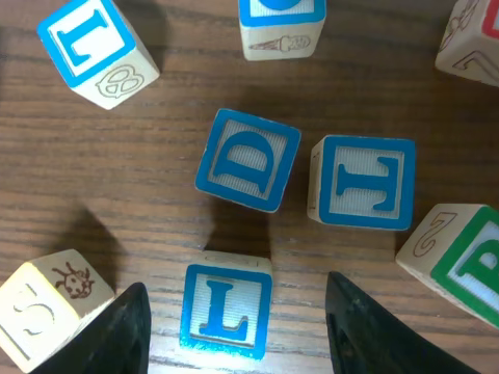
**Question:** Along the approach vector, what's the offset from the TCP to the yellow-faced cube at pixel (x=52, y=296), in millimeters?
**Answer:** 22 mm or so.

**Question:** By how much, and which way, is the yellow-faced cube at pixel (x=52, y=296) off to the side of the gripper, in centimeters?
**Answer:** 6.4 cm to the left or so.

